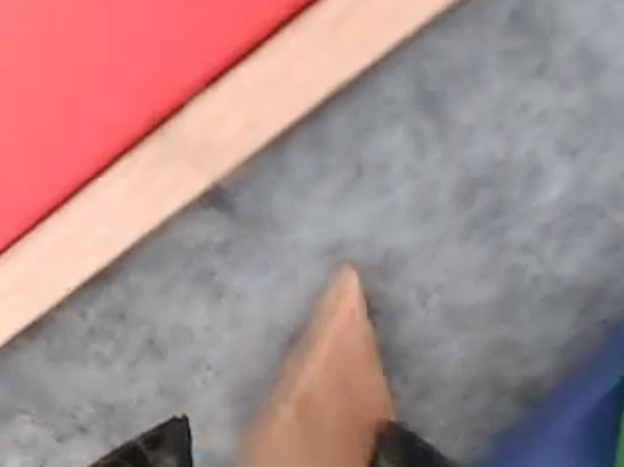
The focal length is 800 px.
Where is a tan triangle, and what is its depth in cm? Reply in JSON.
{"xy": [321, 397], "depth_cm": 12.0}
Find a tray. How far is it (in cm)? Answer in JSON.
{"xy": [150, 178], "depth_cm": 10.4}
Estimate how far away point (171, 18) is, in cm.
9.4
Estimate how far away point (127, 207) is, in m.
0.11
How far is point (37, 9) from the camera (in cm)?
9.4
